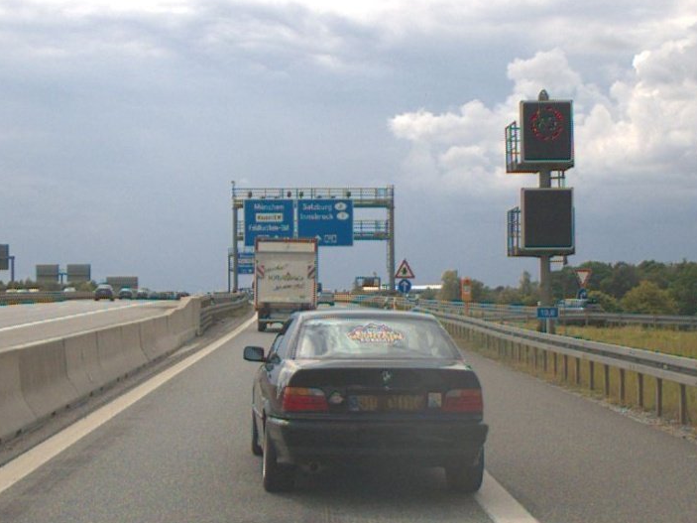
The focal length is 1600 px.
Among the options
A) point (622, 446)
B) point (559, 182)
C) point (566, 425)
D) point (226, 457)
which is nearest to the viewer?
point (226, 457)

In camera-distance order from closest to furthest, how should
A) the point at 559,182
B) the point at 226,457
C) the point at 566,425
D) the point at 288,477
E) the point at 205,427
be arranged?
the point at 288,477 < the point at 226,457 < the point at 205,427 < the point at 566,425 < the point at 559,182

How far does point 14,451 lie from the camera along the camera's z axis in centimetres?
1473

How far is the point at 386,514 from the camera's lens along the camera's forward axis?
36.2ft

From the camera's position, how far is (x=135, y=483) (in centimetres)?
1252

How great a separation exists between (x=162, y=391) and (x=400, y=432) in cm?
1320

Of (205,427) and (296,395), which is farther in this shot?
(205,427)

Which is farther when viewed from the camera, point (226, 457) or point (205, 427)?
point (205, 427)

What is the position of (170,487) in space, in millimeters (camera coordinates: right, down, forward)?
(-1372, 1656, 12229)

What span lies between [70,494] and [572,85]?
33580mm

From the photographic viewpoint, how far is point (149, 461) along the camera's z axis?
14168 millimetres

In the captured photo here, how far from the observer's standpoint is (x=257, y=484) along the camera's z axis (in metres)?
12.5

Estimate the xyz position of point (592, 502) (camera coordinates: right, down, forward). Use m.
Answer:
(1.75, 1.66, 11.63)

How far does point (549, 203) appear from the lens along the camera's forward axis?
43.8 m

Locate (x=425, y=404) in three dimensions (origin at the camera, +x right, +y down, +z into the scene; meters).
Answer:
(0.53, 0.94, 11.05)

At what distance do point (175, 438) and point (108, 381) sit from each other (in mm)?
7578

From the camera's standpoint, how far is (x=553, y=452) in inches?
616

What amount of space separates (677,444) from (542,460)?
2492mm

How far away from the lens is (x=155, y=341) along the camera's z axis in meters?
34.7

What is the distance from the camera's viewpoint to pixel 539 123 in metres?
43.8

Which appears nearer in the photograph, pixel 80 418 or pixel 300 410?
pixel 300 410

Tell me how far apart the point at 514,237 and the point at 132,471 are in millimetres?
32474

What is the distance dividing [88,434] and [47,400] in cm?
180
